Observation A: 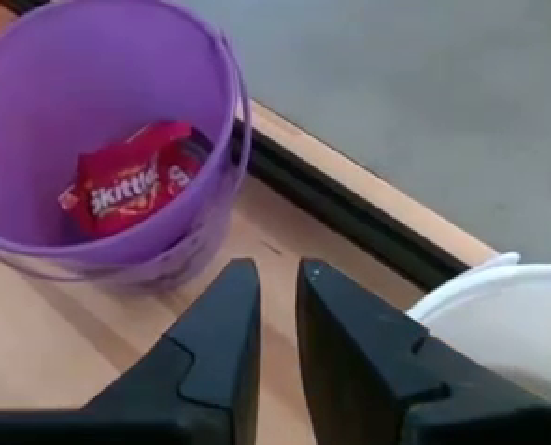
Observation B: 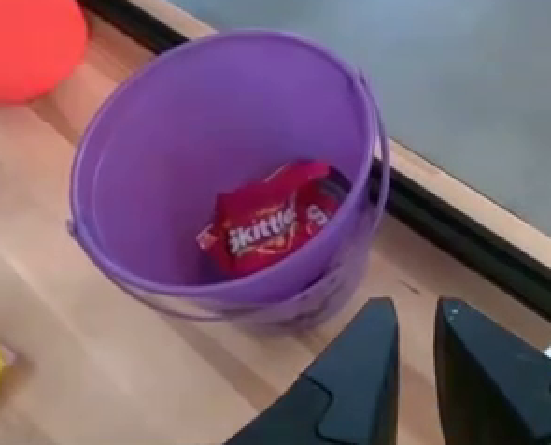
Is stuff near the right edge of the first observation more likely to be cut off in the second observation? yes
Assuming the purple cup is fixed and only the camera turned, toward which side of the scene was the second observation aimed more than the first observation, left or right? left
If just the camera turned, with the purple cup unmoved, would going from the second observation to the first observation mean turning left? no
